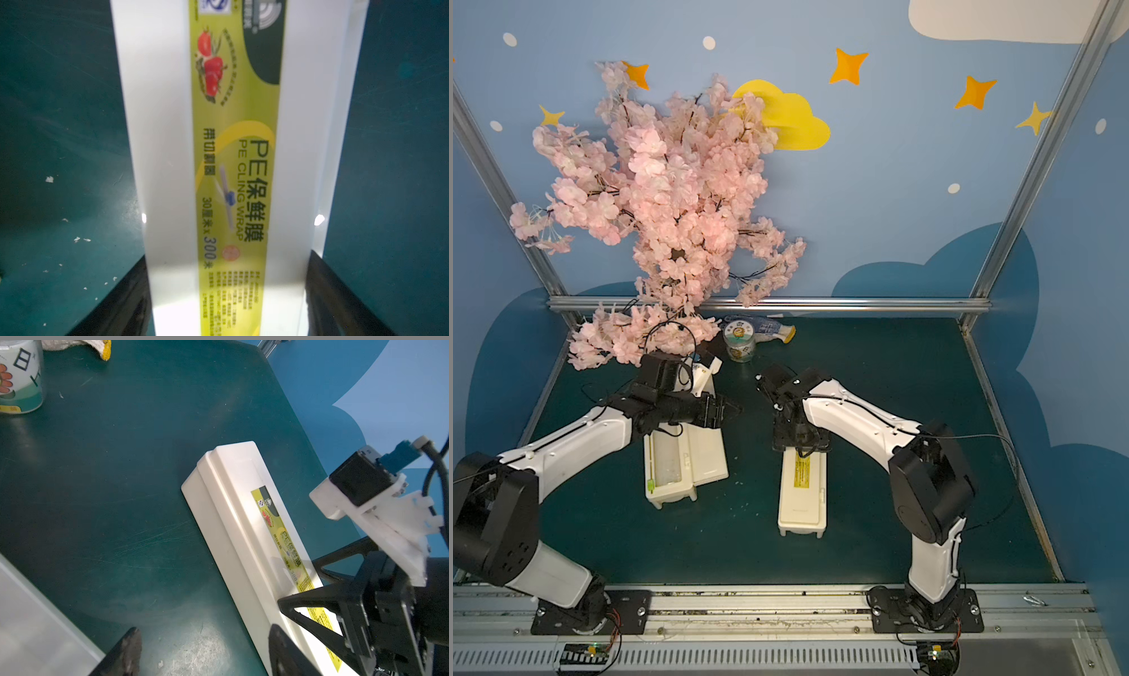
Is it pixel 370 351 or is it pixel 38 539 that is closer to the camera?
pixel 38 539

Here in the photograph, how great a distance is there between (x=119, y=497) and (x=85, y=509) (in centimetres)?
3.7

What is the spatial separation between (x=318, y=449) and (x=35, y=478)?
2.072 feet

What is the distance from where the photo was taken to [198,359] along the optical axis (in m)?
0.38

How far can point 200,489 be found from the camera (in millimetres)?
238

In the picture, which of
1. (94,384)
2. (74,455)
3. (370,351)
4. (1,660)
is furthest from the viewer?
(370,351)

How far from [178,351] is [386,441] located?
0.51 meters

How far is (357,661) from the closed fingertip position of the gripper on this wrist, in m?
0.13

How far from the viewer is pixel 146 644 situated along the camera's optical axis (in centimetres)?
17.6

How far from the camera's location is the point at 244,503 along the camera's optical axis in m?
0.21

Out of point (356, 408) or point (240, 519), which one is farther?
point (356, 408)

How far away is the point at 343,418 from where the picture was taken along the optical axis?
54.0 centimetres

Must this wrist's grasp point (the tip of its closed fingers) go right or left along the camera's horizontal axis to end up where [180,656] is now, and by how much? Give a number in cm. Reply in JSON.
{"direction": "left", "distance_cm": 3.8}

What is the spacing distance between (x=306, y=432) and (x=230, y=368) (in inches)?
11.06

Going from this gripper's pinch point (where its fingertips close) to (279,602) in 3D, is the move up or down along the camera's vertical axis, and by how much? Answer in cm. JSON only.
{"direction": "down", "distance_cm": 3.8}

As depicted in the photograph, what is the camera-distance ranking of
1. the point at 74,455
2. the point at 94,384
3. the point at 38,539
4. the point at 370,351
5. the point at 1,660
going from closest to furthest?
the point at 1,660, the point at 38,539, the point at 74,455, the point at 94,384, the point at 370,351

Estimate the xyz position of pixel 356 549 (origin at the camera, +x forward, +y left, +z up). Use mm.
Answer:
(213, -138, -42)

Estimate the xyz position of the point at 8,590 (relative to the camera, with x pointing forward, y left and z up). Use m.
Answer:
(0.129, 0.174, -0.062)

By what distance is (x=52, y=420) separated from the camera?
190 millimetres

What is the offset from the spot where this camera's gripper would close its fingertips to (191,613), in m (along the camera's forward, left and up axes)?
(0.123, 0.030, -0.061)

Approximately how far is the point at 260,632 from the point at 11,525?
0.928 feet

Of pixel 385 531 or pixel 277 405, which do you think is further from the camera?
pixel 277 405

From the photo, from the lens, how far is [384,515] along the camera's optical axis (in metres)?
0.14

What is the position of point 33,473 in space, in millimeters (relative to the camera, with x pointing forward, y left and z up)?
(164, 184, 31)

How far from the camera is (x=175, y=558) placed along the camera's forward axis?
22.4 cm

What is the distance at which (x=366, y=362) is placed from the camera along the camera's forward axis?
1.600 feet

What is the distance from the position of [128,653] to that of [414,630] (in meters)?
0.18
